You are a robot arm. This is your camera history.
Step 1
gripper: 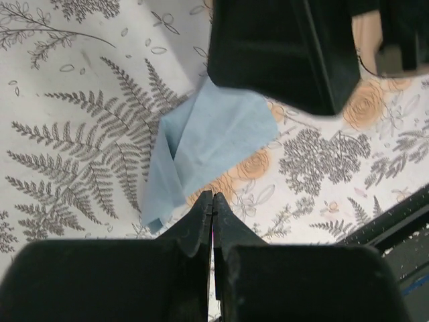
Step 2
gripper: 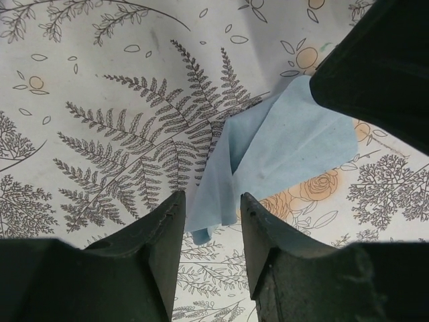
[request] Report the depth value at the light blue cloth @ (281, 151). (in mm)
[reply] Its depth is about 165 mm.
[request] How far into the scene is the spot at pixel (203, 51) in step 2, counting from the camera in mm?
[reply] The spot at pixel (203, 51) in step 2 sits about 147 mm away.
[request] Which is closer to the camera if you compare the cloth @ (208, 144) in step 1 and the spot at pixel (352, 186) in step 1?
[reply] The cloth @ (208, 144) in step 1 is closer.
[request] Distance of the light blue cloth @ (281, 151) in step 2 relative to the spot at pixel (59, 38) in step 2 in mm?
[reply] It comes to 142 mm.
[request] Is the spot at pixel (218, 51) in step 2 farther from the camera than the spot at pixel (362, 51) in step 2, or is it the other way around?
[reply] It's the spot at pixel (218, 51) in step 2.
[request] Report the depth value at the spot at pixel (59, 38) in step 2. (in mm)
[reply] Roughly 140 mm.
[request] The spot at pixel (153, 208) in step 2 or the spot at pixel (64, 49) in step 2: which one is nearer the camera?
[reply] The spot at pixel (64, 49) in step 2 sits closer.
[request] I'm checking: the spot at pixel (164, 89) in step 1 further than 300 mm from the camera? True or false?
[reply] false
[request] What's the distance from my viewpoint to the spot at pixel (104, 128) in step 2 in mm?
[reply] 158 mm.
